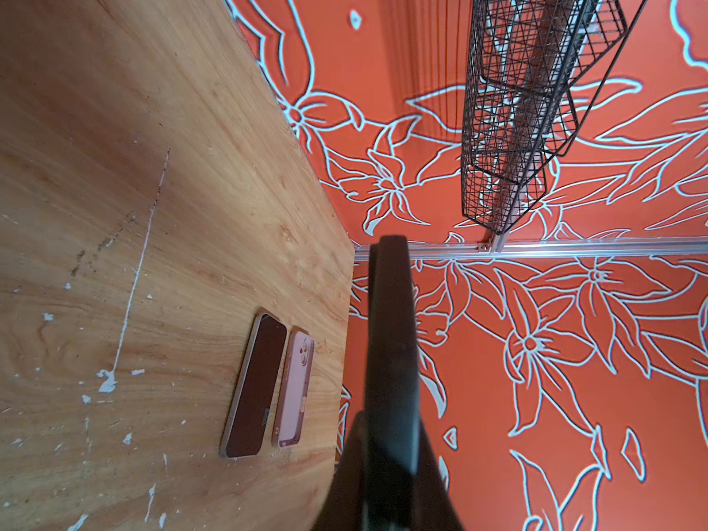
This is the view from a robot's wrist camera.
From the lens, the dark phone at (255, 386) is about 37.2 cm away.
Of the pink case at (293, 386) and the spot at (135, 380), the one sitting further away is the pink case at (293, 386).
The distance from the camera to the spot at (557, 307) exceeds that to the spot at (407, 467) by 65.4 cm.
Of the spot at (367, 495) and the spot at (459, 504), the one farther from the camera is the spot at (459, 504).
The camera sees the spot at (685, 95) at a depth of 37.2 cm.
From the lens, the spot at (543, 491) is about 60.0 cm away.
